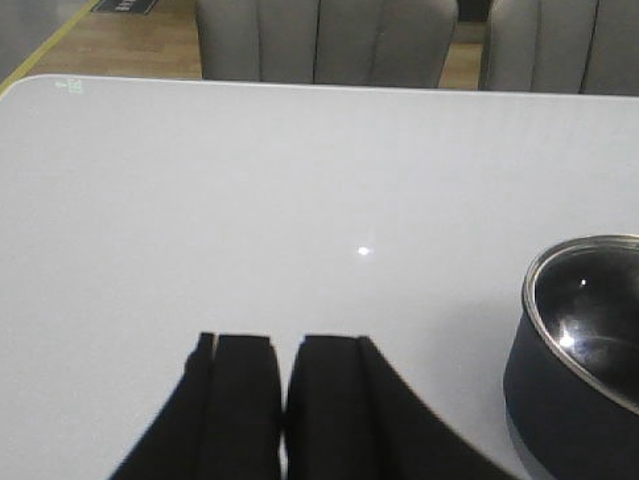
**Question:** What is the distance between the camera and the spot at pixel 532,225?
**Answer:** 61.5 cm

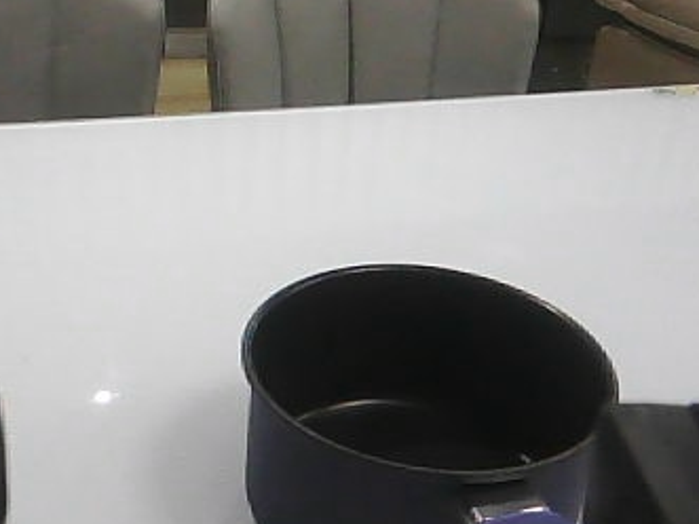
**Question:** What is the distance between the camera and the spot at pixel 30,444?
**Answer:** 53.2 cm

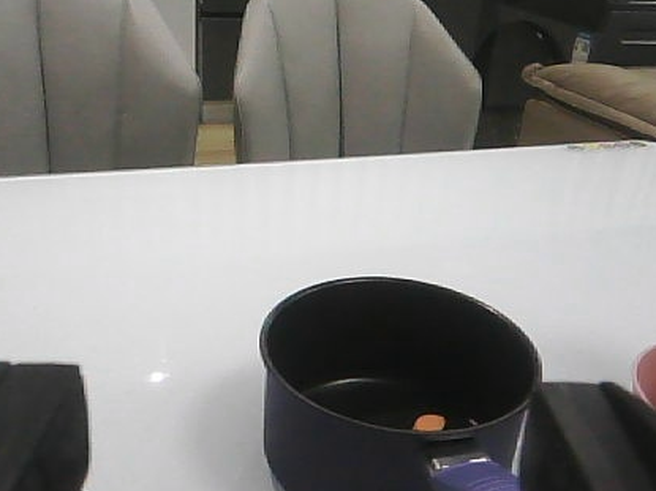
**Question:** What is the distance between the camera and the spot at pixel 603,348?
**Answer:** 65.6 cm

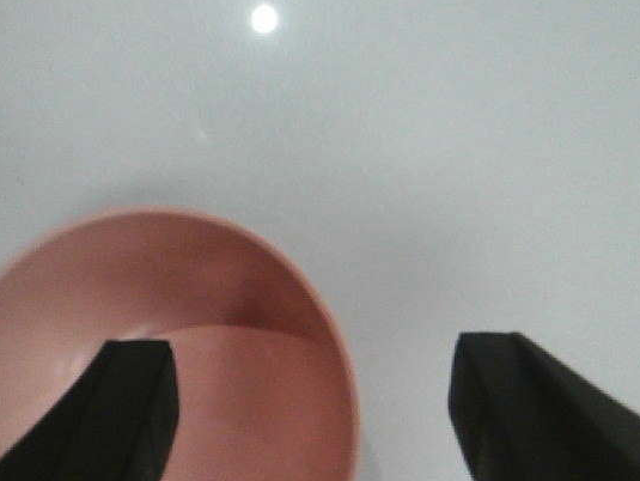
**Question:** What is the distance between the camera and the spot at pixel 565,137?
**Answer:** 24.4 cm

